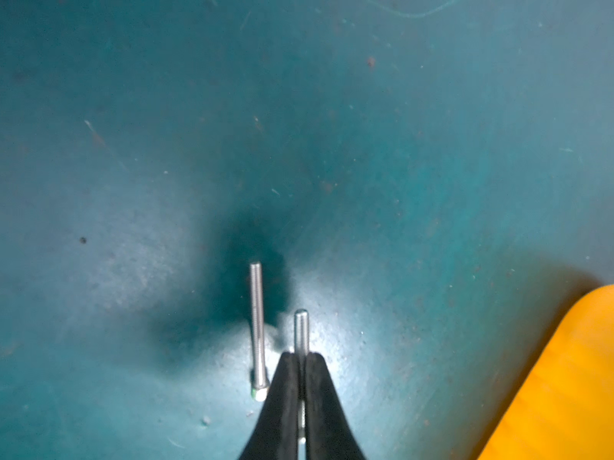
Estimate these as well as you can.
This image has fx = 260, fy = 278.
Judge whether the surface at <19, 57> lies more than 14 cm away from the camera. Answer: No.
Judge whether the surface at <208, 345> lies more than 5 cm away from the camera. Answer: Yes.
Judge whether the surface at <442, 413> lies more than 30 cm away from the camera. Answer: No.
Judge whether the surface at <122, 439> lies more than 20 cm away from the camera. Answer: No.
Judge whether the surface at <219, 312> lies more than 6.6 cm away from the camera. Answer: Yes.
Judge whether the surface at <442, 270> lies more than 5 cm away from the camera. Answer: Yes.
